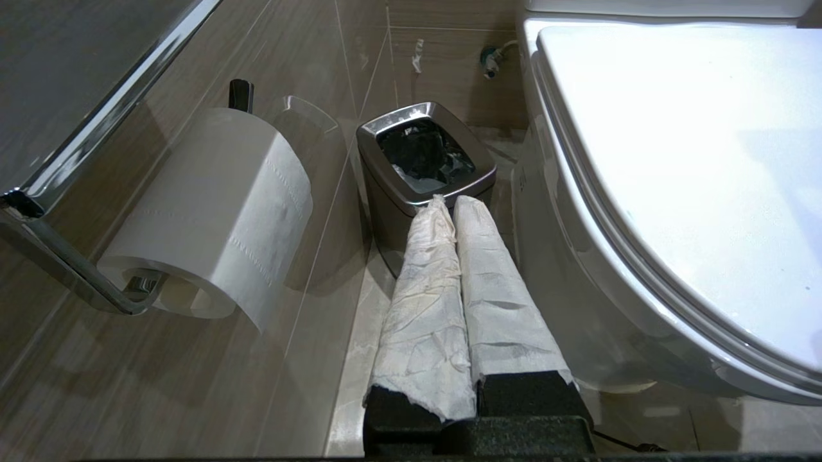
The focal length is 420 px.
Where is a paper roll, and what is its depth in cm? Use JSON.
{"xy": [212, 212], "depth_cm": 19.8}
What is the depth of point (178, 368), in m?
0.30
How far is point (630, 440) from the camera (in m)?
0.63
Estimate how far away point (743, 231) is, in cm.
36.7
